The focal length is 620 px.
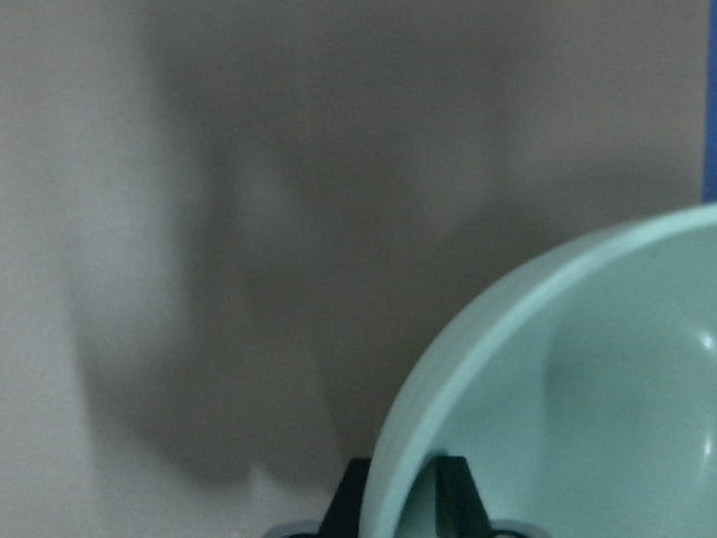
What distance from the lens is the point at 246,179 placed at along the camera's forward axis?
141 millimetres

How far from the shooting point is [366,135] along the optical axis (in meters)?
0.144

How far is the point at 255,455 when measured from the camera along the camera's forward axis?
0.500ft

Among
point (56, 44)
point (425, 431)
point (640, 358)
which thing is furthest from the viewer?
point (640, 358)

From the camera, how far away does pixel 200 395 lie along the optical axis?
0.148 metres

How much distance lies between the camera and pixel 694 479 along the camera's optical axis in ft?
0.501

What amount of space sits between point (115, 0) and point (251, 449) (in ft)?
0.348

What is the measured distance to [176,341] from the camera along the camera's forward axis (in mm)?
145

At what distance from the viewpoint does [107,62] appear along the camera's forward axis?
13.2cm

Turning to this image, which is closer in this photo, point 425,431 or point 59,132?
point 425,431

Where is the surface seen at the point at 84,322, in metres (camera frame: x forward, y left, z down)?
(0.141, 0.062, 0.012)

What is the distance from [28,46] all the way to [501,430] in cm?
13.5

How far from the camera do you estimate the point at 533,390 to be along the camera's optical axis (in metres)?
0.148

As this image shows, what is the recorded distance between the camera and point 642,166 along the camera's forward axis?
0.157 metres

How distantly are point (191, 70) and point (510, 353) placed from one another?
0.095 metres

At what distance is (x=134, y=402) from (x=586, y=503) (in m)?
0.114

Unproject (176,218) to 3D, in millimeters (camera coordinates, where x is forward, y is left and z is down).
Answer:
(140, 41, -11)

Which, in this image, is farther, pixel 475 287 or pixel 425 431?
pixel 475 287

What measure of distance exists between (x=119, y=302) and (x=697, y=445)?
0.143 metres

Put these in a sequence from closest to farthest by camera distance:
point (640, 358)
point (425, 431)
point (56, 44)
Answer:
point (425, 431), point (56, 44), point (640, 358)

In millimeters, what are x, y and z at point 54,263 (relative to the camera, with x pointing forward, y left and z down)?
(137, 68, -1)

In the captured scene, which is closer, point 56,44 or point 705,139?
point 56,44

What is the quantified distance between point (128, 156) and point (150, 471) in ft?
0.246
